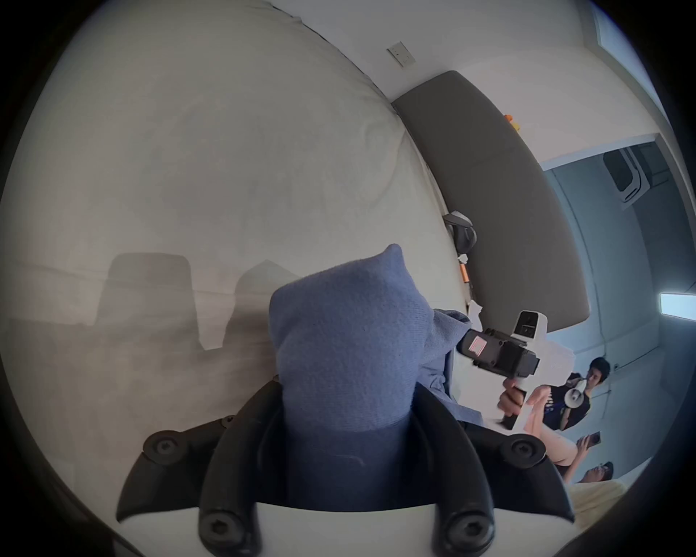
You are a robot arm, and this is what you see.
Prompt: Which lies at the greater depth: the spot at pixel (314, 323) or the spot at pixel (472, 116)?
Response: The spot at pixel (472, 116)

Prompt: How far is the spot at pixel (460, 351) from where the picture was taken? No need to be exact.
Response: Roughly 21 cm

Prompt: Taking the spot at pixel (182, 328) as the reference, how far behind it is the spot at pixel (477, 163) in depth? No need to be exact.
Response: Roughly 62 cm

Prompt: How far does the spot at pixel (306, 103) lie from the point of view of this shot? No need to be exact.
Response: Roughly 21 cm

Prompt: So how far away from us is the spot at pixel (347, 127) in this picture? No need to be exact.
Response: Roughly 28 cm

